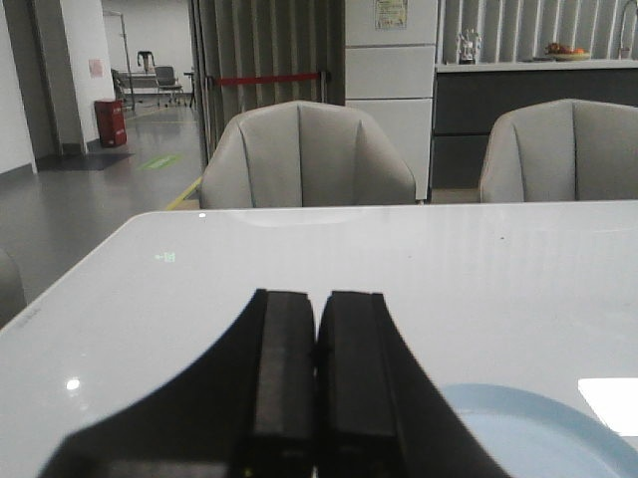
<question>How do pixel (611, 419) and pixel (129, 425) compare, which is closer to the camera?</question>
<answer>pixel (129, 425)</answer>
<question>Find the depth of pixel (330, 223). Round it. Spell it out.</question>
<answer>thirty-three inches</answer>
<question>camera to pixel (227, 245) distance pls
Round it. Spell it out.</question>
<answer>twenty-nine inches</answer>
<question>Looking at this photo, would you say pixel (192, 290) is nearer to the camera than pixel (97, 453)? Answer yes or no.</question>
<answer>no</answer>
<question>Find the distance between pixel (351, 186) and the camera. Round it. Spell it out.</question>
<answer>forty-five inches</answer>
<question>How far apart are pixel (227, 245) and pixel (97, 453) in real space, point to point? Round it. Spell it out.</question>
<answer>twenty-seven inches</answer>
